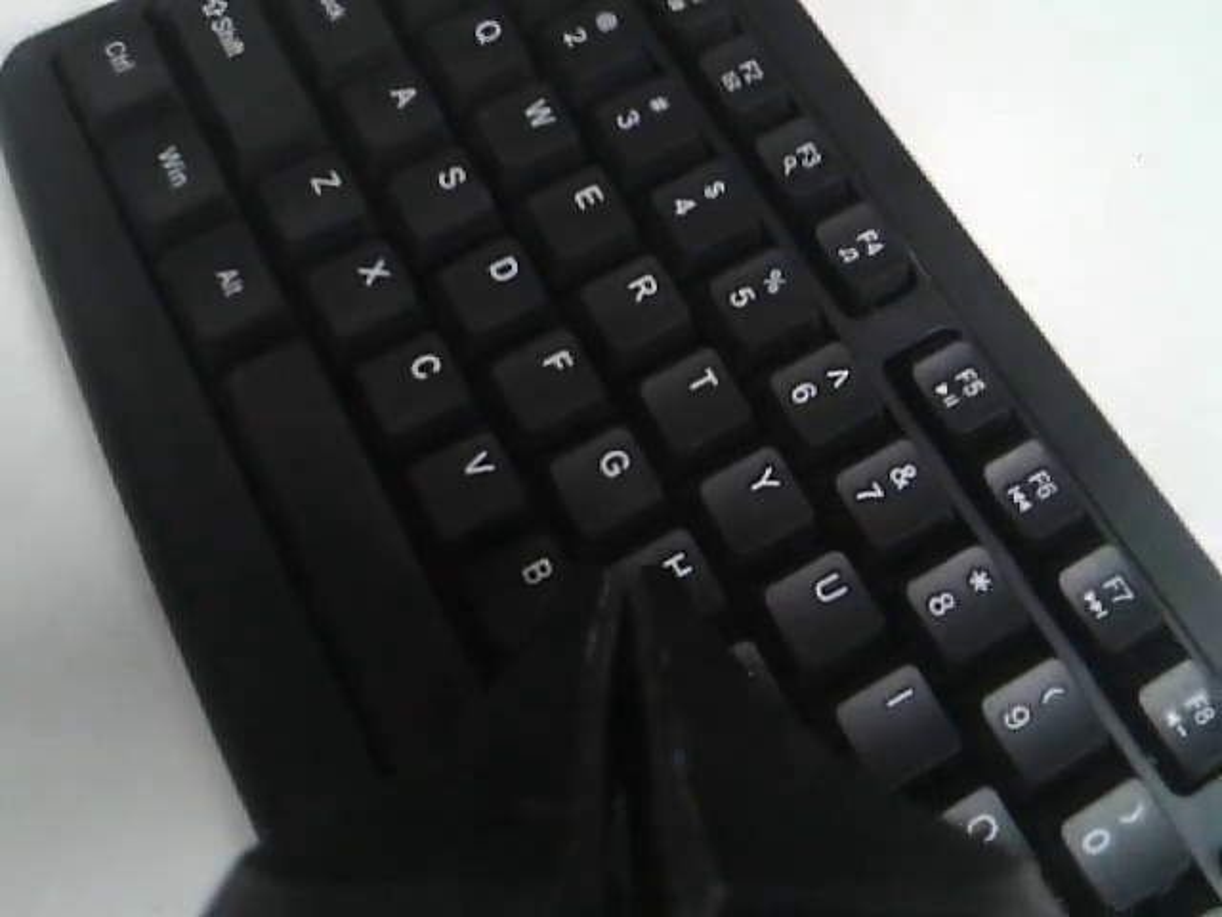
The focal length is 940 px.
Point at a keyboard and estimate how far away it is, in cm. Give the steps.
Pixel: (455, 300)
Edge pixels: (109, 458), (1131, 458)
Size in the image = 1131 - 109 = 1022 px
True size ~ 16.2 cm
Distance = focal length * true size / size in the image = 940 * 16.2 / 1022 = 14.9 cm
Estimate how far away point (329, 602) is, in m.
0.14
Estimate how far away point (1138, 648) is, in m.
0.14
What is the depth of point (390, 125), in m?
0.16
